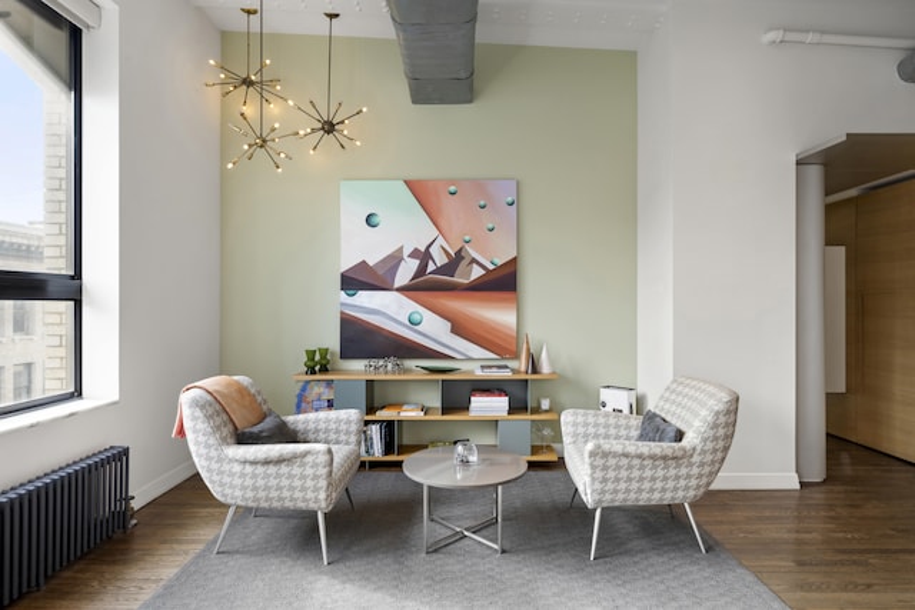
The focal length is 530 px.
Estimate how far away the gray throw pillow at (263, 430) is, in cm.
302.9
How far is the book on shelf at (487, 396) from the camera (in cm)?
417.2
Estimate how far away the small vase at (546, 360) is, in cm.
432.4
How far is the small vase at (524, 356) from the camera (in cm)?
429.3
